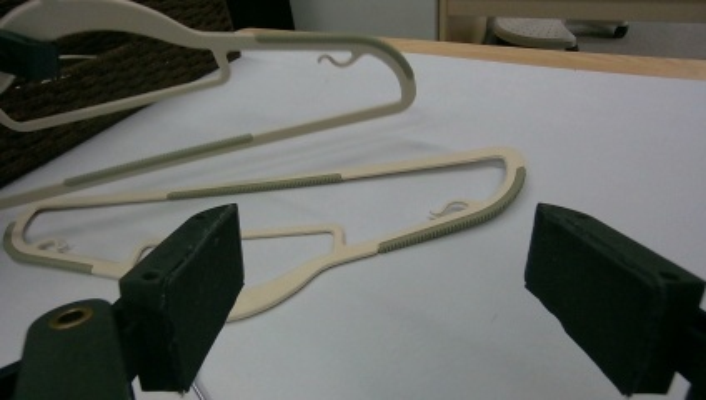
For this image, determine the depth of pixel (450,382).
Roughly 0.166 m.
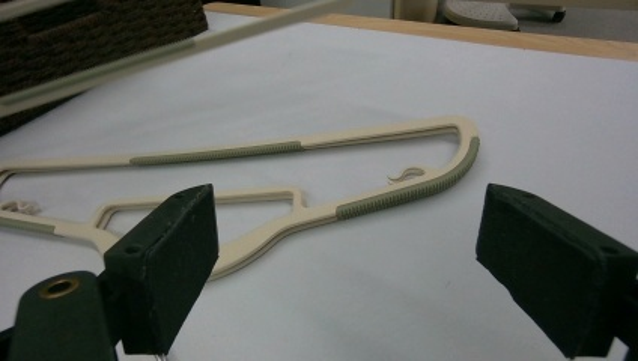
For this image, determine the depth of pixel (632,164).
Roughly 0.218 m.
